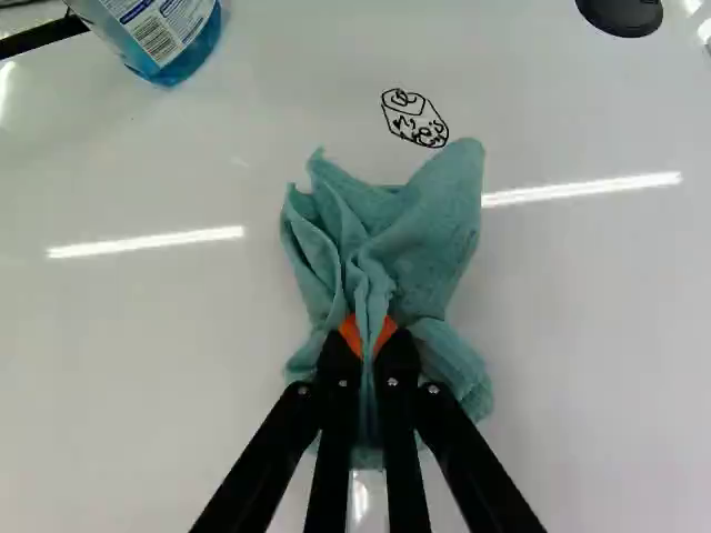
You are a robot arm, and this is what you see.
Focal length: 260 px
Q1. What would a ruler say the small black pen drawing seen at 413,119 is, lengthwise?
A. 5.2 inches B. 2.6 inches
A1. B

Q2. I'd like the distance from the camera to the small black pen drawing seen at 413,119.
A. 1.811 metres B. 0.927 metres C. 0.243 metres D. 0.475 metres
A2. C

